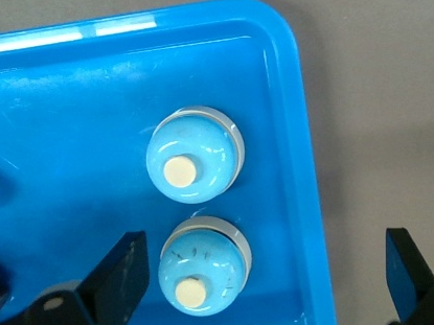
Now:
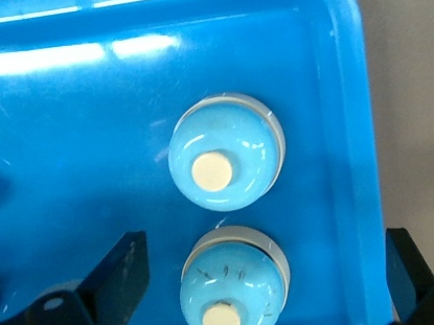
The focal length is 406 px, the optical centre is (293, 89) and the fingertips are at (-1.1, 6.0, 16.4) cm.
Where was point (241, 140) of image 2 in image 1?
[204, 146]
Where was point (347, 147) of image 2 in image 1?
[289, 151]
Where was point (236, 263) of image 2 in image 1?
[203, 246]
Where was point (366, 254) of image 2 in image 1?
[307, 235]
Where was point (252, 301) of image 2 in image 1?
[216, 276]
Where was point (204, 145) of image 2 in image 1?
[173, 150]
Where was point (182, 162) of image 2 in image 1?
[156, 164]
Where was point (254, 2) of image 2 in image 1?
[215, 33]
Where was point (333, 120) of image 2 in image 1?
[281, 127]
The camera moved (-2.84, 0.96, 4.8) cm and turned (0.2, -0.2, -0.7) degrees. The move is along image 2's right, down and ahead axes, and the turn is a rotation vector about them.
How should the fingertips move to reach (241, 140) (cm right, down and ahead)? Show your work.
Same point in image 1: (204, 146)
Lens distortion: small
Without the rotation = (204, 146) rotated by (-0.2, 0.2, 0.7) degrees = (205, 146)
Disparity in x = 205 - 241 = -36 px
Pixels from centre = 205 - 293 = -88 px
Depth = (focal length × move right - pixels from centre × move ahead) / disparity = (406 × (-2.84) - (-88) × 4.8) / (-36) = (-1153.04 - (-422.4)) / (-36) = -730.64 / (-36) = 20.3 cm
Right of the camera = (x - centre x) × depth / focal length = (241 - 293) × 20.3 / 406 = -2.6 cm
Down from the camera = (y - centre y) × depth / focal length = (140 - 89) × 20.3 / 406 = 2.5 cm
From the fingertips = (right, down, depth) - fingertips = (-2.6, 2.5, 20.3) - (-1.1, 6.0, 16.4) = (-1.5, -3.5, 3.9) cm
Would closing now pinch that exact spot? no
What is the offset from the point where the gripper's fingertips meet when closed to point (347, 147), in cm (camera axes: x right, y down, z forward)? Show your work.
Same point in image 1: (289, 151)
Lens distortion: small
Without the rotation = (289, 151) rotated by (-0.2, 0.2, 0.7) degrees = (290, 152)
Disparity in x = 290 - 347 = -57 px
Pixels from centre = 290 - 293 = -3 px
Depth = (focal length × move right - pixels from centre × move ahead) / disparity = (406 × (-2.84) - (-3) × 4.8) / (-57) = (-1153.04 - (-14.4)) / (-57) = -1138.64 / (-57) = 20.0 cm
Right of the camera = (x - centre x) × depth / focal length = (347 - 293) × 20.0 / 406 = 2.7 cm
Down from the camera = (y - centre y) × depth / focal length = (147 - 89) × 20.0 / 406 = 2.9 cm
From the fingertips = (right, down, depth) - fingertips = (2.7, 2.9, 20.0) - (-1.1, 6.0, 16.4) = (3.8, -3.1, 3.6) cm
Would closing now pinch that exact spot? no
